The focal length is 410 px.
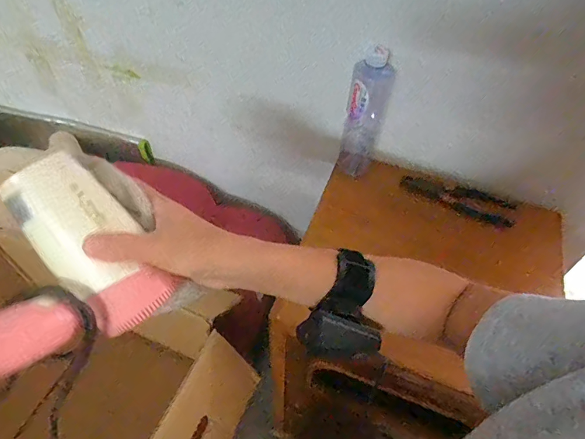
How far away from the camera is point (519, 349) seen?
0.858 ft

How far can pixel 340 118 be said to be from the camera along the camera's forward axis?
73.7 centimetres

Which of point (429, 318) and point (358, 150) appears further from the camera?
point (358, 150)

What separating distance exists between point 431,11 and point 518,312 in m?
0.38

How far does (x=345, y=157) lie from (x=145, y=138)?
0.50 metres

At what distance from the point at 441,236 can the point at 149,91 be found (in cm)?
66.9

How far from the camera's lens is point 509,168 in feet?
2.84

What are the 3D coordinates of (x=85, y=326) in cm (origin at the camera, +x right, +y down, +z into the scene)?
(-14.0, 7.2, 27.7)

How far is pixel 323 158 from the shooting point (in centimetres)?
84.8

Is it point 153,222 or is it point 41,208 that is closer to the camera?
point 41,208

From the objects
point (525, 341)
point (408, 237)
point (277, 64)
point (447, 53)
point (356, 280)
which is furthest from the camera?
point (408, 237)

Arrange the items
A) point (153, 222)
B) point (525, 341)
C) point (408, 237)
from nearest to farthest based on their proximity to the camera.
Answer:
1. point (525, 341)
2. point (153, 222)
3. point (408, 237)

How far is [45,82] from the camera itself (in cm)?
95.1

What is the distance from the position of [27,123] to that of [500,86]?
1.06 metres

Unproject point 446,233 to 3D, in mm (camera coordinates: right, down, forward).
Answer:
(291, 27, 772)

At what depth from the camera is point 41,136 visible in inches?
40.91

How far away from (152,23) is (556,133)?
2.326 feet

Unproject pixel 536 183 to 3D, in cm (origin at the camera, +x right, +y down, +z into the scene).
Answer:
(52.2, -7.7, 87.5)

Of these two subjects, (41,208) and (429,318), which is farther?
(429,318)

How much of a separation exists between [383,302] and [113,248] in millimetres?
255

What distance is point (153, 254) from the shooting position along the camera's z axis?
29.5 cm

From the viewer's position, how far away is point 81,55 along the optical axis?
0.85 m

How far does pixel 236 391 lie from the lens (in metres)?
0.66
